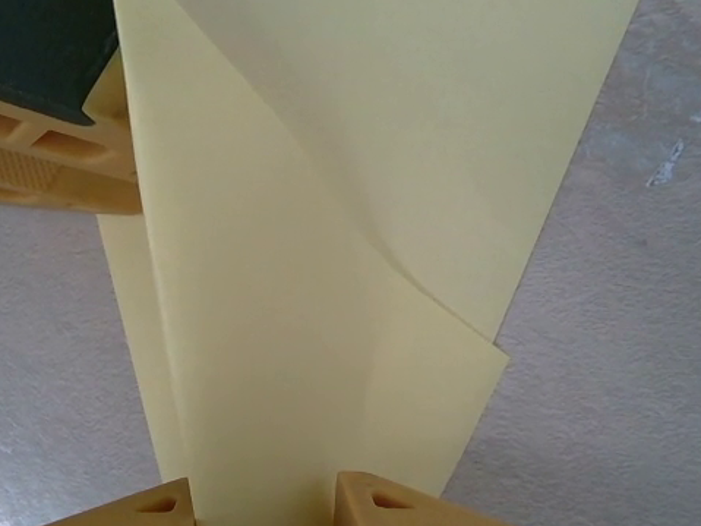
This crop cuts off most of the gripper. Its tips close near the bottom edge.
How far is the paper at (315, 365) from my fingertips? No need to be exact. 1 in.
